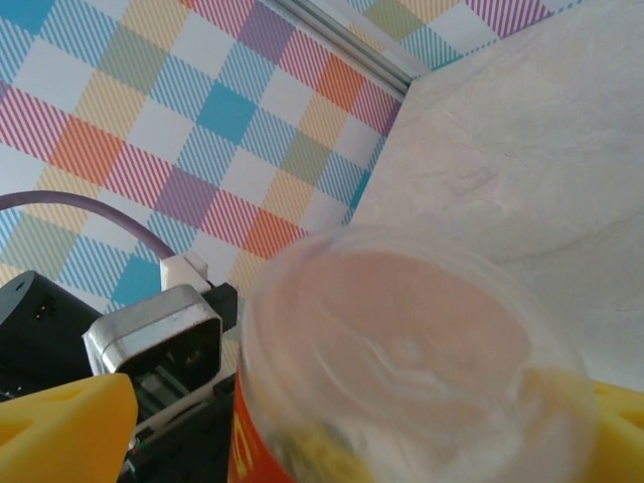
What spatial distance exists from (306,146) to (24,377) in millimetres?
669

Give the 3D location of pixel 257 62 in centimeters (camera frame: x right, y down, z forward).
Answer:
(-11.3, -33.9, 74.1)

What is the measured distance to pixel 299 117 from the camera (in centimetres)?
78.4

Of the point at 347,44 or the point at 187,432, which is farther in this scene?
the point at 347,44

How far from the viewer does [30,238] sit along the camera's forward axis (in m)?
0.622

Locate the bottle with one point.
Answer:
(413, 372)

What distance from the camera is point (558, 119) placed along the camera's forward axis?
0.440m

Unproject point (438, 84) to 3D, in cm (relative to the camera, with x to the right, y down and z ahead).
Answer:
(21.8, -28.6, 70.8)

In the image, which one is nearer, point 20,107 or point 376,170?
point 20,107

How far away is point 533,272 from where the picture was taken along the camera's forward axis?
389mm

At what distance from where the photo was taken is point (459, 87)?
0.645 metres

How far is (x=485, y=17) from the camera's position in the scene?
0.597m

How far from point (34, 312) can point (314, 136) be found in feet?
2.203

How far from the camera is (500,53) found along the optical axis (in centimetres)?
58.5

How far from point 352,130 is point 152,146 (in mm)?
397

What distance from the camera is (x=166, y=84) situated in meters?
0.683

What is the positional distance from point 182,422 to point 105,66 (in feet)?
2.185

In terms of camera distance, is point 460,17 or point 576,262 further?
point 460,17
